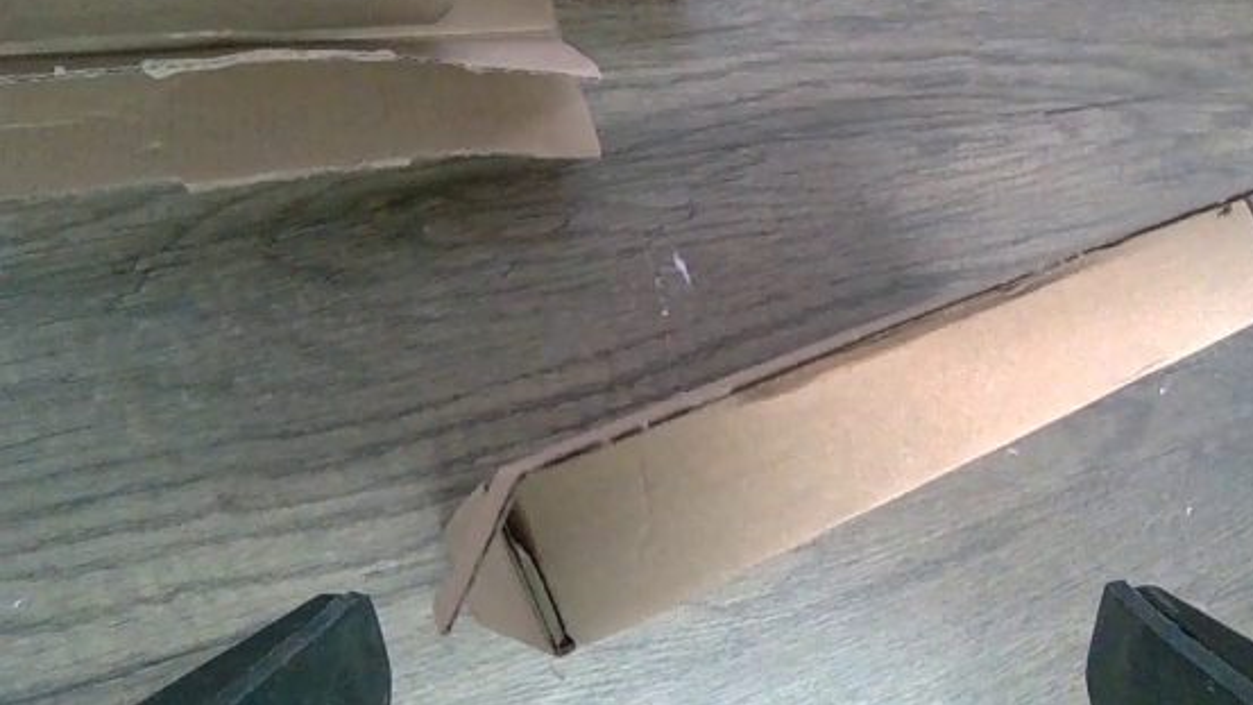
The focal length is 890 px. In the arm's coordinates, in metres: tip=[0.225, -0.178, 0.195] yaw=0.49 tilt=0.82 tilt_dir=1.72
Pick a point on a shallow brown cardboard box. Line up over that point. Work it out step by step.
Shallow brown cardboard box: pixel (601, 531)
Spot straight below the gripper: (629, 633)
Error right in the picture ≈ -0.005 m
Error up in the picture ≈ 0.016 m
Picture right, in the arm's axes = (cos(yaw), sin(yaw)) = (cos(0.49), sin(0.49)) = (0.882, 0.471)
Picture up, in the arm's axes = (-sin(yaw), cos(yaw)) = (-0.471, 0.882)
Move = error right × picture right + error up × picture up = -0.005 × (0.882, 0.471) + 0.016 × (-0.471, 0.882) = (-0.012, 0.012) m
Target = tip + move = (0.225, -0.178) + (-0.012, 0.012) = (0.213, -0.166) m
Distance to move = √((-0.012)² + 0.012²) = 0.017 m
Lined up to begin with (within 0.02 m)? 0.017 < 0.02, so yes
